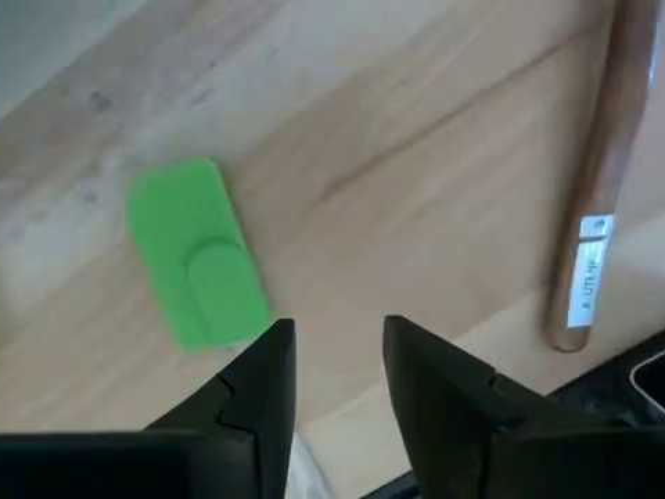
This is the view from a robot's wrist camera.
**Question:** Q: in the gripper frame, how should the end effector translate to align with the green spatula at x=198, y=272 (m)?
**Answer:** Needs 0.040 metres left and 0.003 metres up to point at the green spatula at x=198, y=272.

